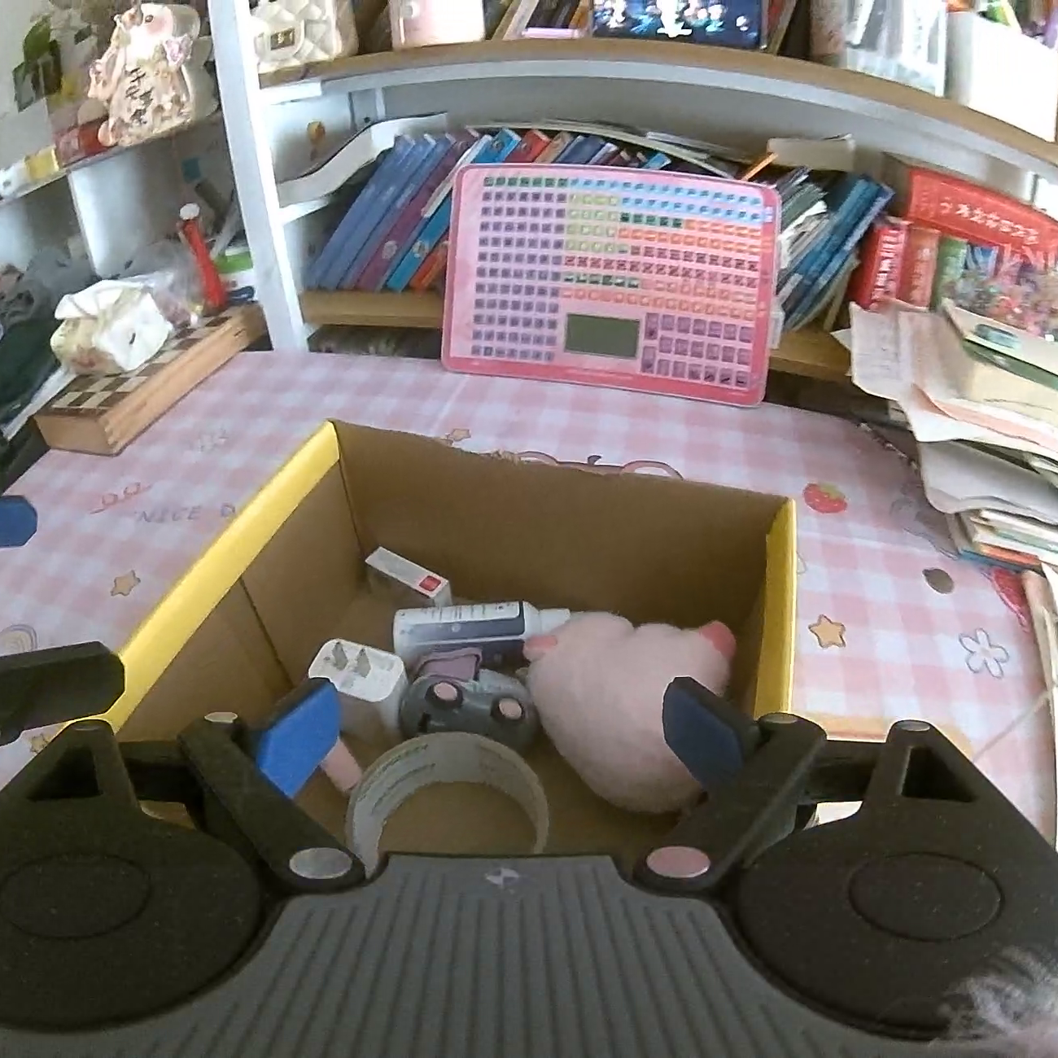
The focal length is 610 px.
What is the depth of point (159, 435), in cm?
56.1
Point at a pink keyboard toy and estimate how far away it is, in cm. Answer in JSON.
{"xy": [609, 286], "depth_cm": 53.1}
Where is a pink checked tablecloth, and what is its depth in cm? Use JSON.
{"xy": [210, 456], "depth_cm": 52.0}
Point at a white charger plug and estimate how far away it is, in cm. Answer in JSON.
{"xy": [360, 672], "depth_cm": 27.8}
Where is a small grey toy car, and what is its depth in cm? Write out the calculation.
Location: (470, 705)
Opposite edges: (402, 697), (537, 716)
Size in the image = √((537 - 402)² + (716 - 697)²) = 136 px
Real size ≈ 6.3 cm
Depth = focal length × real size / size in the image = 610 × 6.3 / 136 = 28.3 cm
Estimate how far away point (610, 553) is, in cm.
30.3
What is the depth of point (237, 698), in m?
0.278
